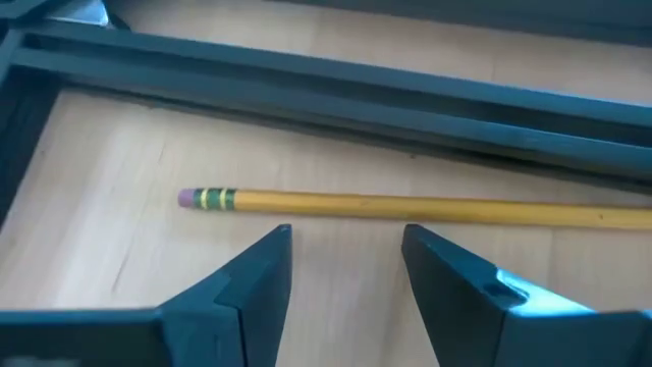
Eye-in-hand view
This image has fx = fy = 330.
Trimming the picture from its left side, which would disappear sooner: the yellow pencil @ <409, 207> or the pink eraser @ <187, 199>?
[A] the yellow pencil
[B] the pink eraser
Answer: [B]
Looking at this photo, which side of the pink eraser @ <187, 199> holds the yellow pencil @ <409, 207>, left or right?
[A] right
[B] left
Answer: [A]
